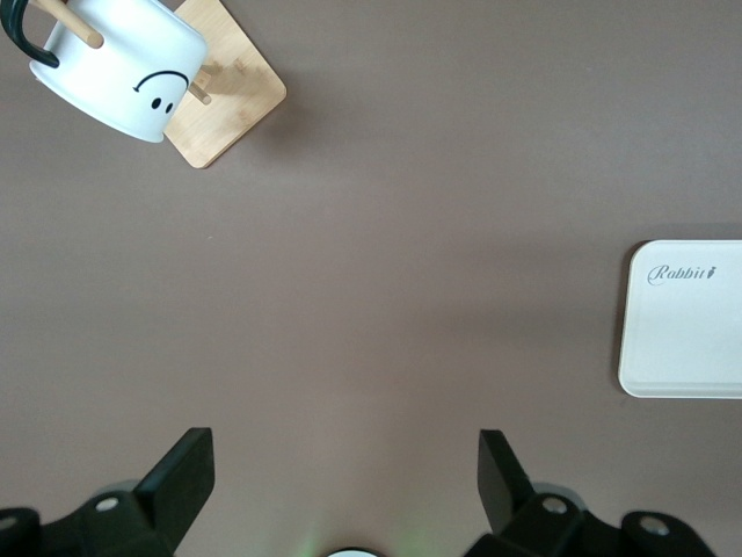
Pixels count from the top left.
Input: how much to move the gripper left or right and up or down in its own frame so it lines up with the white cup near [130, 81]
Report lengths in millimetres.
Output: The gripper should go 159 millimetres to the left and 188 millimetres up.
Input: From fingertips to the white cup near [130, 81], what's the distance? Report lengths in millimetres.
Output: The white cup near [130, 81] is 295 millimetres away.
